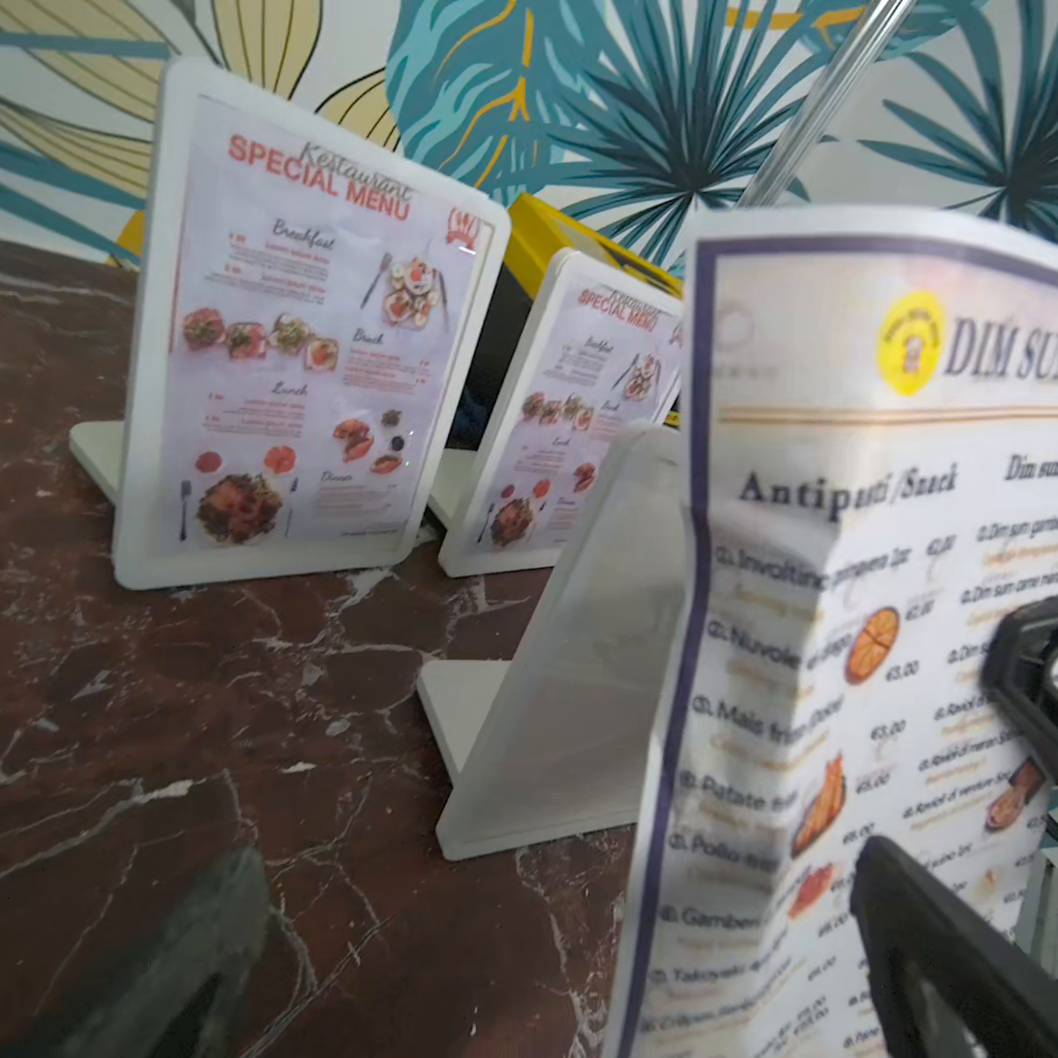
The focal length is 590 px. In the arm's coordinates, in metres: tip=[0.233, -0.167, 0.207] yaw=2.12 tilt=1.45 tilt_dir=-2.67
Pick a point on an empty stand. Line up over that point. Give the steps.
Empty stand: pixel (568, 659)
Where the gripper would land: below the image
Gap right in the image ≈ 0.058 m
Gap up in the image ≈ 0.135 m
Image right, in the arm's axes = (cos(yaw), sin(yaw)) = (cos(2.12), sin(2.12)) = (-0.522, 0.853)
Image up, in the arm's axes = (-sin(yaw), cos(yaw)) = (-0.853, -0.522)
Move = gap right * image right + gap up * image up = 0.058 * (-0.522, 0.853) + 0.135 * (-0.853, -0.522) = (-0.145, -0.021) m
New position = tip + move = (0.233, -0.167) + (-0.145, -0.021) = (0.088, -0.188) m
Distance to move = sqrt((-0.145)^2 + (-0.021)^2) = 0.147 m
Lined up to begin with (within 0.02 m)? 0.147 >= 0.02, so no
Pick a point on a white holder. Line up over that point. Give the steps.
White holder: pixel (152, 366)
Where the gripper would land: below the image
Gap right in the image ≈ -0.147 m
Gap up in the image ≈ 0.196 m
Image right, in the arm's axes = (cos(yaw), sin(yaw)) = (cos(2.12), sin(2.12)) = (-0.522, 0.853)
Image up, in the arm's axes = (-sin(yaw), cos(yaw)) = (-0.853, -0.522)
Move = gap right * image right + gap up * image up = -0.147 * (-0.522, 0.853) + 0.196 * (-0.853, -0.522) = (-0.090, -0.228) m
New position = tip + move = (0.233, -0.167) + (-0.090, -0.228) = (0.143, -0.395) m
Distance to move = sqrt((-0.090)^2 + (-0.228)^2) = 0.245 m
Lined up to begin with (within 0.02 m)? 0.245 >= 0.02, so no
